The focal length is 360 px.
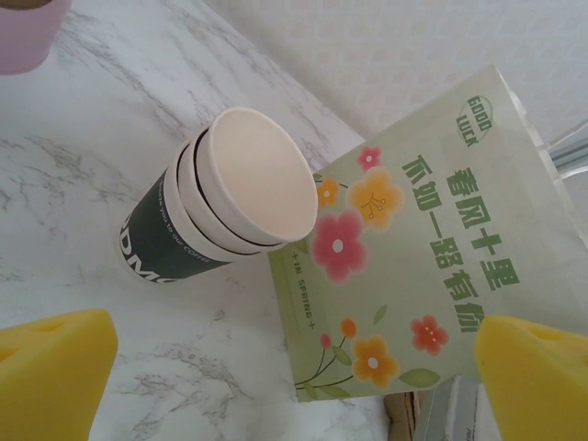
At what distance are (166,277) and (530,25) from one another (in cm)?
64.7

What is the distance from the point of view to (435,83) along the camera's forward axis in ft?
2.131

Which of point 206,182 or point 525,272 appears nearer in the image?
point 206,182

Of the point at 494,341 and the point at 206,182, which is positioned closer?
the point at 494,341

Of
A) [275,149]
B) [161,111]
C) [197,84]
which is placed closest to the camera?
[275,149]

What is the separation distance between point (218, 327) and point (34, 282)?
5.66 inches

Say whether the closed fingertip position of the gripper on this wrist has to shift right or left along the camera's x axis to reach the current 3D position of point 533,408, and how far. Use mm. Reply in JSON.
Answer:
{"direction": "right", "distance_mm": 49}

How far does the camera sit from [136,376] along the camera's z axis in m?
0.252

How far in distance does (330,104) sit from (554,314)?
21.54 inches

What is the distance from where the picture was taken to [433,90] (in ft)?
2.178

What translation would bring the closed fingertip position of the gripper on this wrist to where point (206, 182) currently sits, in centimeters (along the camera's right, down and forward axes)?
(-4.6, -4.9, 9.4)

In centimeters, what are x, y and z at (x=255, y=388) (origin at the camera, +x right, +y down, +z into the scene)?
(-3.3, 15.2, 32.1)

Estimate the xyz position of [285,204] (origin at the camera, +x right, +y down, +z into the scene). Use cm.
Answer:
(-0.5, -1.0, 24.8)

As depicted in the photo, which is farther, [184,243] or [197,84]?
[197,84]

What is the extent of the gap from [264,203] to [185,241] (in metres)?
0.059

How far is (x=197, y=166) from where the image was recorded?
195mm

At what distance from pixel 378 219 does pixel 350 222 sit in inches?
1.11

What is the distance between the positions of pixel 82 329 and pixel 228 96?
1.370ft

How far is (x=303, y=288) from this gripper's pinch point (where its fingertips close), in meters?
0.268

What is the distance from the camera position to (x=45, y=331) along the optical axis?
0.079 metres

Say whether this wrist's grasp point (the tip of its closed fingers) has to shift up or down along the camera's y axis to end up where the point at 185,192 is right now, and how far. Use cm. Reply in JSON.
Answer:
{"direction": "up", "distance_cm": 4.4}

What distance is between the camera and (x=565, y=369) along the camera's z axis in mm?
65

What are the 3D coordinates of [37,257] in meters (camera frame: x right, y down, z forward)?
(-0.169, 0.026, 0.235)

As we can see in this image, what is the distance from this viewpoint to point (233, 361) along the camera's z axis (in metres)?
0.314

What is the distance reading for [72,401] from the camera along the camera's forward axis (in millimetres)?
79

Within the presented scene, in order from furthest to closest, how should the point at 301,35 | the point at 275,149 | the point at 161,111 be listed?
the point at 301,35, the point at 161,111, the point at 275,149

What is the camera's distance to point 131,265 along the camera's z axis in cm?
26.3
